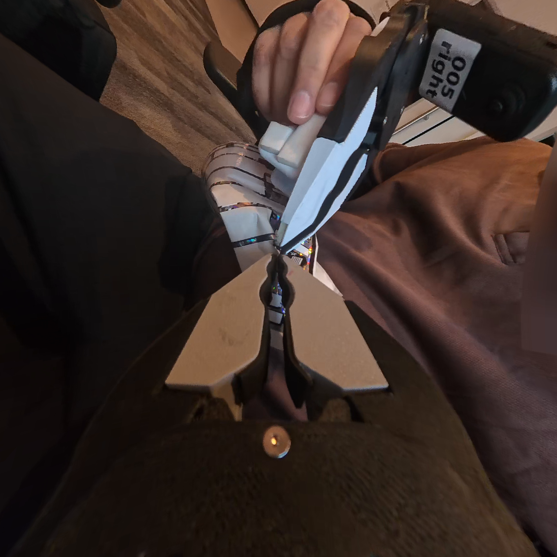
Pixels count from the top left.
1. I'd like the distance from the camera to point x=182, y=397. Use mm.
62 millimeters
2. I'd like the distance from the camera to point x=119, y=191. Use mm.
213 millimeters
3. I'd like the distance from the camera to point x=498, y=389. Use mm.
142 millimeters
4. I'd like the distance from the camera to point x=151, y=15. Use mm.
1541 millimeters
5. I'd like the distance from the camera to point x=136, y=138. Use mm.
249 millimeters
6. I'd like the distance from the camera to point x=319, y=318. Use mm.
86 millimeters
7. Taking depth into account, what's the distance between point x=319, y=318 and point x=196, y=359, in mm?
44 millimeters
